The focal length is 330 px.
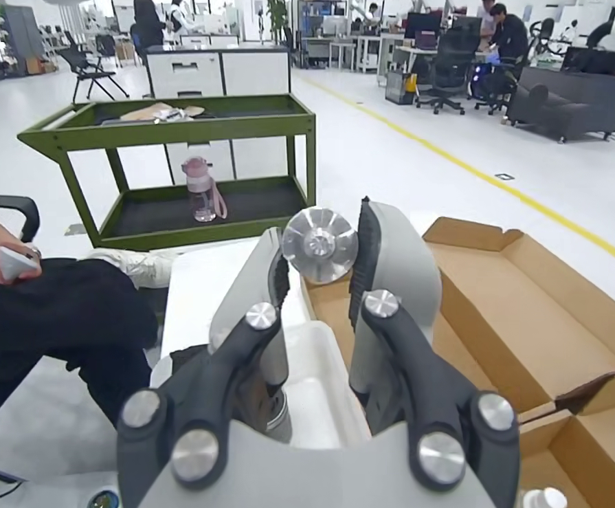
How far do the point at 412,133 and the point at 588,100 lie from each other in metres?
1.557

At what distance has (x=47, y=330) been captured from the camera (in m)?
0.510

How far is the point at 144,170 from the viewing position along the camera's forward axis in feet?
7.673

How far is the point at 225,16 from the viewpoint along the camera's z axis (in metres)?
4.856

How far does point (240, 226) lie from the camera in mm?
1018

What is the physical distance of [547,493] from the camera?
0.208 meters

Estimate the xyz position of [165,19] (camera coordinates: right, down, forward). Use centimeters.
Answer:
(-198.6, -321.8, 430.8)

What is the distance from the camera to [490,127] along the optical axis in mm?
3153

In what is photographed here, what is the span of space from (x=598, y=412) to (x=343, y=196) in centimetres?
180.3

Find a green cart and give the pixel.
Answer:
[181, 169]

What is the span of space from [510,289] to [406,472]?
539mm

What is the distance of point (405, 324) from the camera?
8.3 cm

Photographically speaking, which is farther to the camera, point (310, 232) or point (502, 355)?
point (502, 355)

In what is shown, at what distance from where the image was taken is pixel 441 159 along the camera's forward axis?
2.470 meters

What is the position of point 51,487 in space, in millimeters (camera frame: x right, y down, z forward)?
(-434, 395, 575)

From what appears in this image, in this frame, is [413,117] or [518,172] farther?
[413,117]

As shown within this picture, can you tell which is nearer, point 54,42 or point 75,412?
point 75,412

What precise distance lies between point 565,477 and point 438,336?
21.1 centimetres
